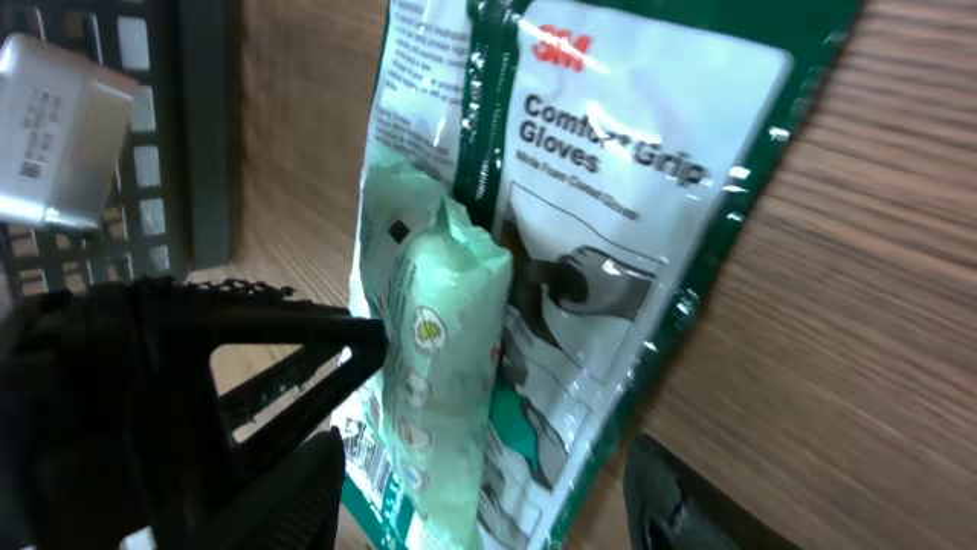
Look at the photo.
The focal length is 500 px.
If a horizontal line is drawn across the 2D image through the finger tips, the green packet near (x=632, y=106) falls above it.
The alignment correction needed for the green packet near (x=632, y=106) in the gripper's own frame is 3 cm right and 6 cm up.
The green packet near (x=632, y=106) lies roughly 8 cm from the fingertips.
